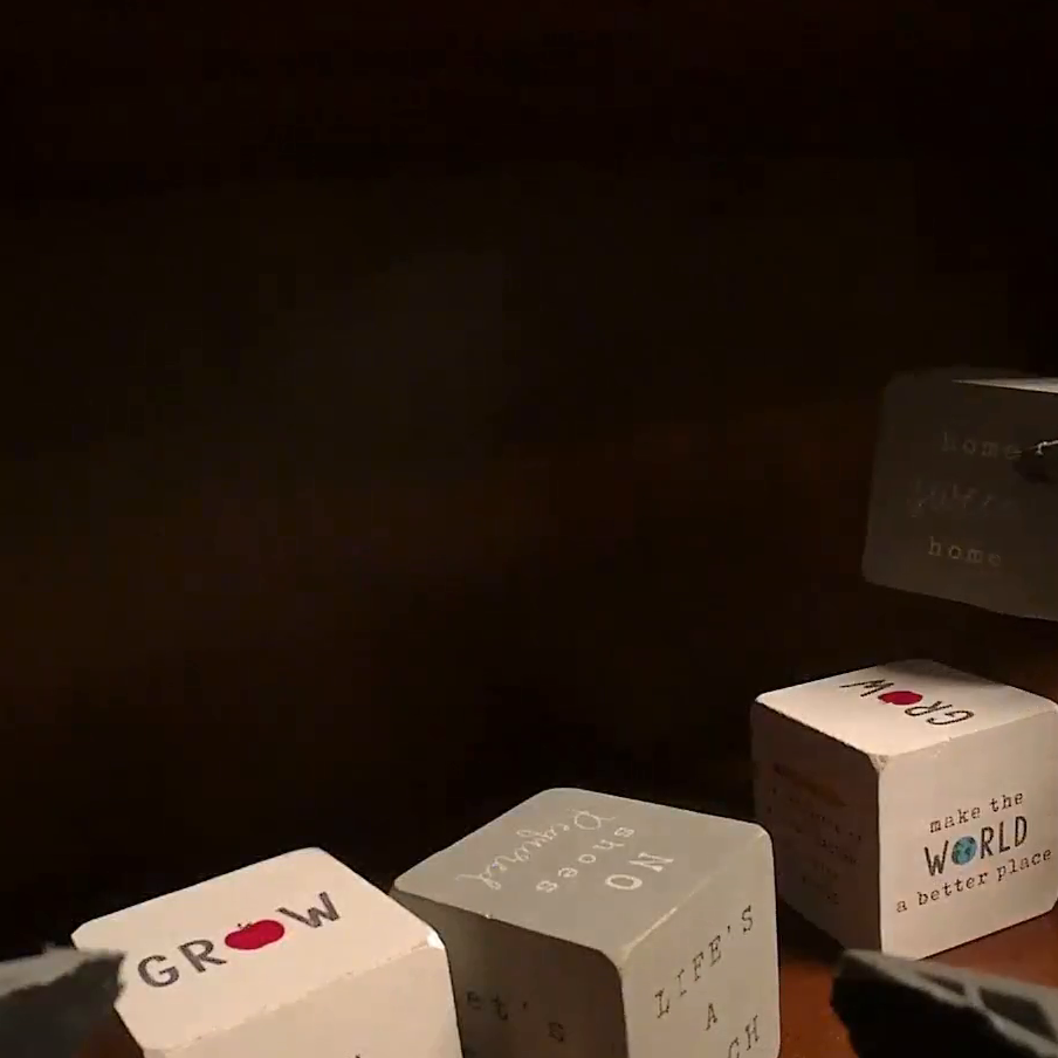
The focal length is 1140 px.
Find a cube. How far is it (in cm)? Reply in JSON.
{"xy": [603, 928], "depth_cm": 26.8}
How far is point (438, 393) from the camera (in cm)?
49.8
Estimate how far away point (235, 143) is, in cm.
36.7
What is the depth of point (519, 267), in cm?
50.3
